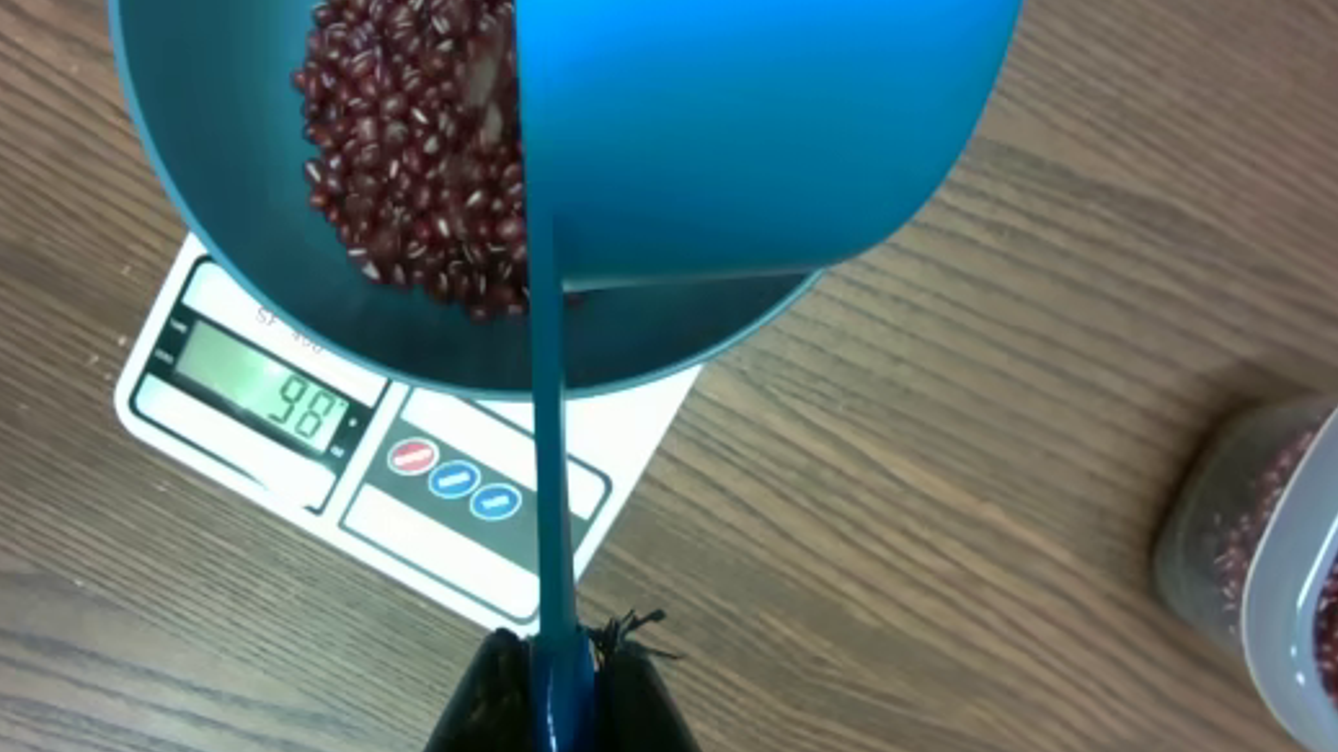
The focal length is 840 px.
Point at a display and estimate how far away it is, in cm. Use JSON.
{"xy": [223, 365], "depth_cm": 25.3}
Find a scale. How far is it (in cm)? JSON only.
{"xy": [391, 463], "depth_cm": 25.5}
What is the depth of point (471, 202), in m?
0.22
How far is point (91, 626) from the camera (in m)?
0.27
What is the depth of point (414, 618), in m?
0.28
